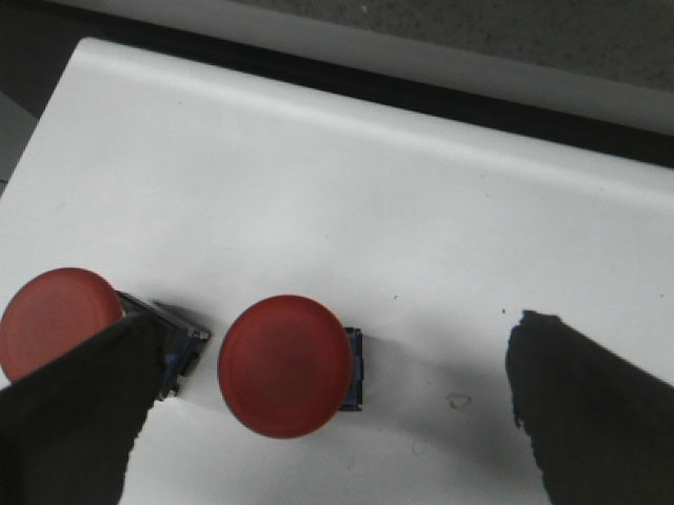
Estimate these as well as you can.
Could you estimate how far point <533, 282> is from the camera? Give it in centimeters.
21.4 centimeters

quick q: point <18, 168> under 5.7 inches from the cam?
no

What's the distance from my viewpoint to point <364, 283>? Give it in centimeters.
22.1 centimeters

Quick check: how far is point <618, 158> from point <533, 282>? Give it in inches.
2.7 inches

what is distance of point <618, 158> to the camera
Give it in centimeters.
22.6 centimeters

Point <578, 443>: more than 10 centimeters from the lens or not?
no

